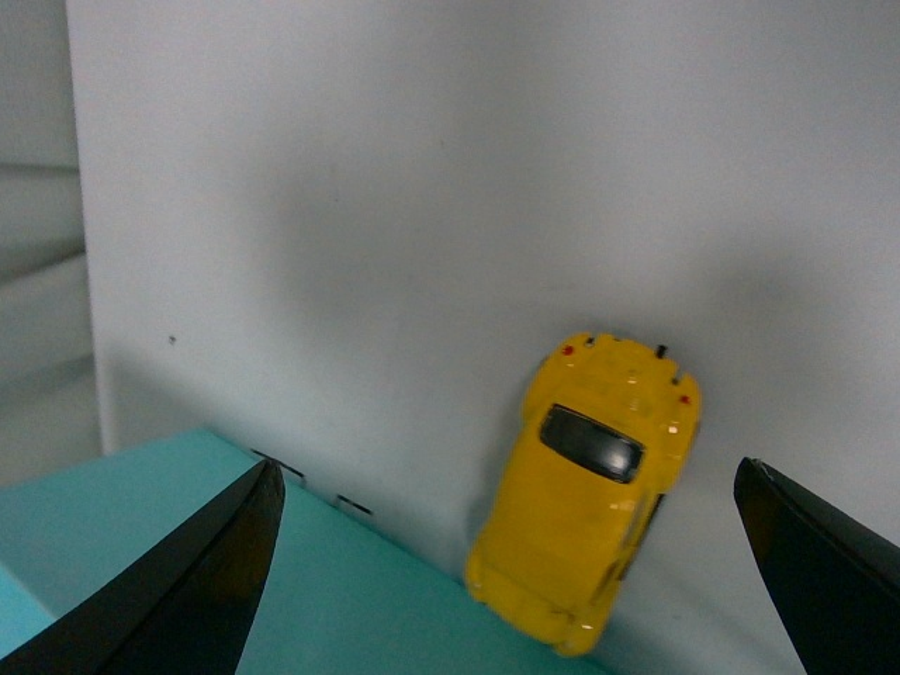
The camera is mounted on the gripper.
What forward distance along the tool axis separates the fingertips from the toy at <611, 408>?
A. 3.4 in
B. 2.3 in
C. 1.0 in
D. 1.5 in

D

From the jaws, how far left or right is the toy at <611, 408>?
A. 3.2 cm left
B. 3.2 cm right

B

